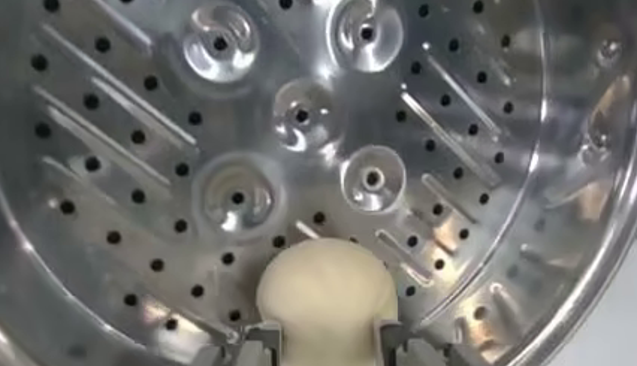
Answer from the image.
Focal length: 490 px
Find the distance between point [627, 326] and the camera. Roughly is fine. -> 55 cm
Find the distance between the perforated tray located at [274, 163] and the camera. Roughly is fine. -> 25 cm
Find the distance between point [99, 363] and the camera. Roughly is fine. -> 20 cm
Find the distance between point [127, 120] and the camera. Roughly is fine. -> 22 cm
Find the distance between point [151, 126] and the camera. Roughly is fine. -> 23 cm
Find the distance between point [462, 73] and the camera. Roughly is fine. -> 27 cm
